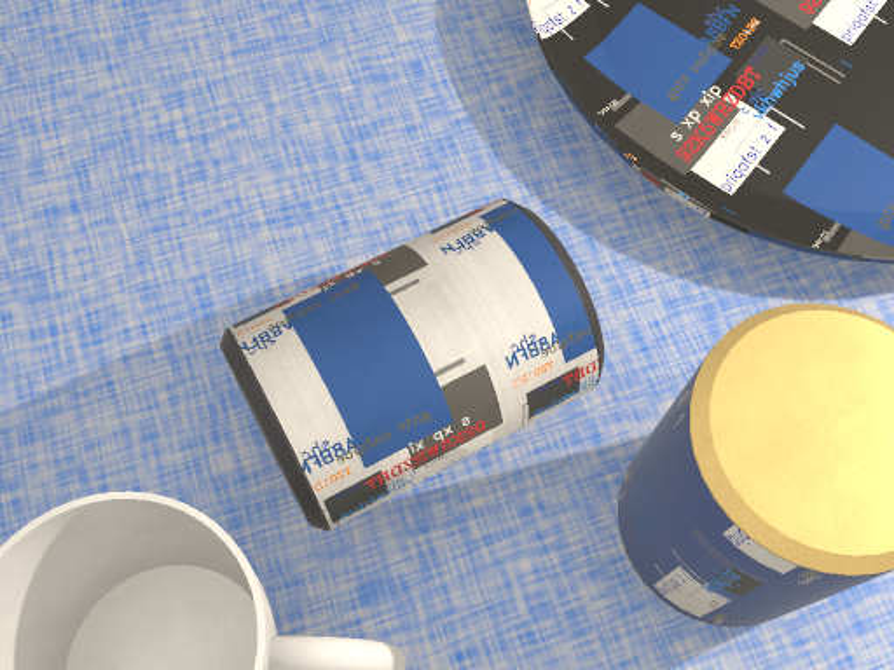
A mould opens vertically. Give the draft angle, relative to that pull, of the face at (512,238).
about 75 degrees
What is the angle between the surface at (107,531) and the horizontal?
about 87 degrees
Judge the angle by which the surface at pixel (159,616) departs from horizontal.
about 0 degrees
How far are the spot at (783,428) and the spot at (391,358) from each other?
about 113 mm
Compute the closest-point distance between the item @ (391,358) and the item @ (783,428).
about 24 mm
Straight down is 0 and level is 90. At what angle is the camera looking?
about 23 degrees
